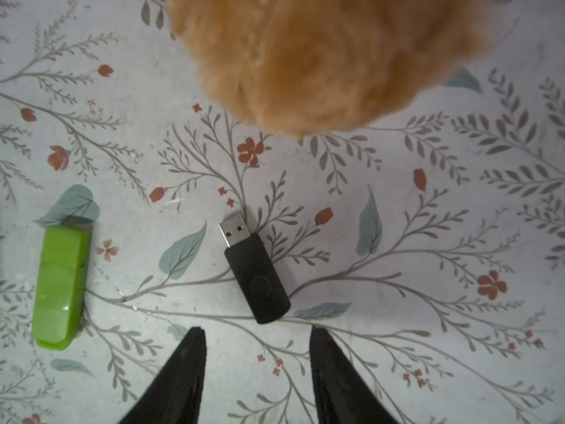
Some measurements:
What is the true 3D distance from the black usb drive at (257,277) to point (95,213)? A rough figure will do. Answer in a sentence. Measured point to point, the black usb drive at (257,277) and point (95,213) are 9 centimeters apart.
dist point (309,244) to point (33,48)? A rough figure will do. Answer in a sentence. Measured point to point, point (309,244) and point (33,48) are 16 centimeters apart.
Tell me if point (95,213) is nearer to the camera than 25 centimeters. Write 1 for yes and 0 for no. 1
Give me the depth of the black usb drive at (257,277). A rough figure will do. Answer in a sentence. The scene depth at the black usb drive at (257,277) is 11 centimeters.
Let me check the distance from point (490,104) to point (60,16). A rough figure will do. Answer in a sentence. The vector from point (490,104) to point (60,16) has a length of 21 centimeters.
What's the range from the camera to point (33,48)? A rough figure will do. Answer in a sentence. In camera coordinates, point (33,48) has a depth of 10 centimeters.
